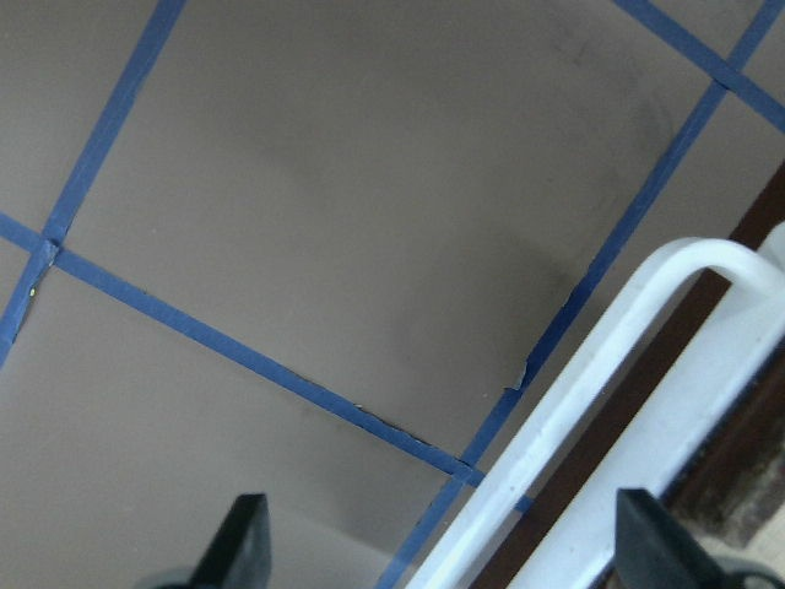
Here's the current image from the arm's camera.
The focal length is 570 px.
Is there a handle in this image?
Yes

